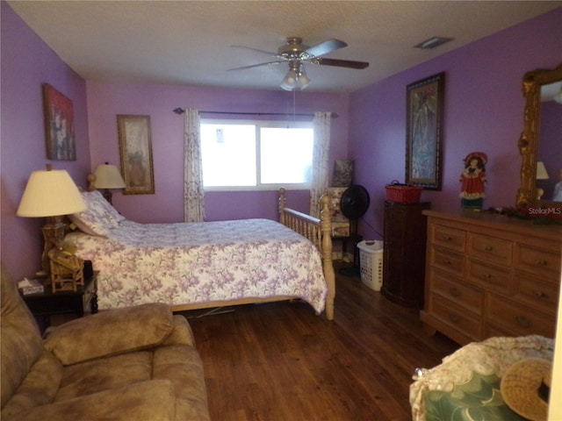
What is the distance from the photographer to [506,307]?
211 cm

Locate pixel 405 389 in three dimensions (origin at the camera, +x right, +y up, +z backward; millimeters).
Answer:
(749, -1083, -2080)

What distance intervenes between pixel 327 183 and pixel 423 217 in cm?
187

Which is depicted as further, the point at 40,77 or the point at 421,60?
the point at 421,60

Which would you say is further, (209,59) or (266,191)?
(266,191)

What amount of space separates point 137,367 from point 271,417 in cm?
81

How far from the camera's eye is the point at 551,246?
1814mm

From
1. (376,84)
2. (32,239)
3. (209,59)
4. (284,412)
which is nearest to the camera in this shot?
(284,412)

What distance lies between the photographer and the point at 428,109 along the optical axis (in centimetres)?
342

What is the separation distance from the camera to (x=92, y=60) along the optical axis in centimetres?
333

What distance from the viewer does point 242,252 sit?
2.87 meters

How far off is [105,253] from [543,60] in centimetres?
342

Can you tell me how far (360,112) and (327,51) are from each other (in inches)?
95.1

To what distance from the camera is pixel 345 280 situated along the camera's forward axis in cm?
415

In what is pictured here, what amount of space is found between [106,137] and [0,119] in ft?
7.47

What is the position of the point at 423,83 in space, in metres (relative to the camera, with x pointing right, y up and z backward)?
(1.43, 1.27, -3.45)

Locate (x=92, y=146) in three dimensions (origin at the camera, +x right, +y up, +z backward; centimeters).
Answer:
(-229, 78, -420)

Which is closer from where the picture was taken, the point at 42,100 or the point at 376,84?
the point at 42,100

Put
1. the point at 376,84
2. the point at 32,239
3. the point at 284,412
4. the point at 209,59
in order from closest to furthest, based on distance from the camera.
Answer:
the point at 284,412, the point at 32,239, the point at 209,59, the point at 376,84

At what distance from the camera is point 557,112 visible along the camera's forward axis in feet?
7.47

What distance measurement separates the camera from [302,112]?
16.0ft

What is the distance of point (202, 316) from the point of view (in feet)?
10.3

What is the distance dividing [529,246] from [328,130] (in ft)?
10.7
